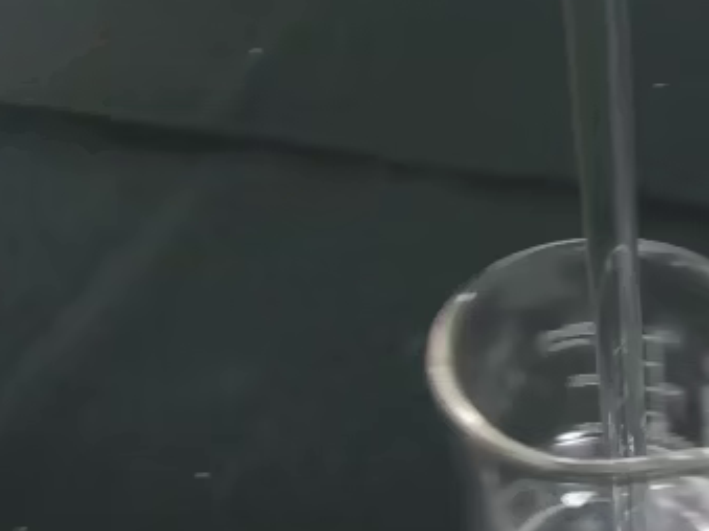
Query: Looking at this photo, what's the depth of the spot at (x=65, y=377) (cm)?
Result: 42.0
Query: How far is the spot at (x=61, y=70) to the spot at (x=111, y=506) (cm)?
Result: 26.1
Query: Camera-to-spot at (x=289, y=24) range (cm)?
Result: 57.4
Query: For my depth test, please say which of the spot at (x=427, y=65) and the spot at (x=551, y=375) is the farther object.
Result: spot at (x=427, y=65)
Query: Give me the depth of the spot at (x=111, y=506). Answer in cm.
Result: 37.5
Query: What's the camera's distance to the spot at (x=147, y=124) (cm)?
Result: 52.9
